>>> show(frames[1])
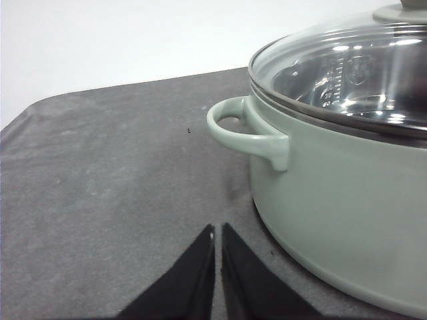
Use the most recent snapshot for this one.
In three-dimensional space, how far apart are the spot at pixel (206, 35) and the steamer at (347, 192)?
60.0cm.
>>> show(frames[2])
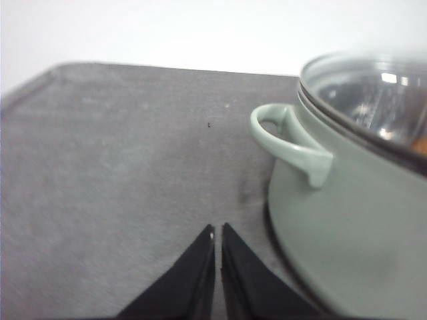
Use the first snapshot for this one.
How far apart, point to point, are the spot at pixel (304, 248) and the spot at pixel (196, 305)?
15.0cm.
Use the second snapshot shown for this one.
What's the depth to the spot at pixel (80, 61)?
69.3cm.
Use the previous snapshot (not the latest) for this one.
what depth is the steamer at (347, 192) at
16.1cm.
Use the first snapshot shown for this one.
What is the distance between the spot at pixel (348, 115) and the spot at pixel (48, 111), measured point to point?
64.7cm.
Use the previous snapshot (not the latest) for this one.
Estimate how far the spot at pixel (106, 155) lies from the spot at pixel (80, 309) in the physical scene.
24.1cm.
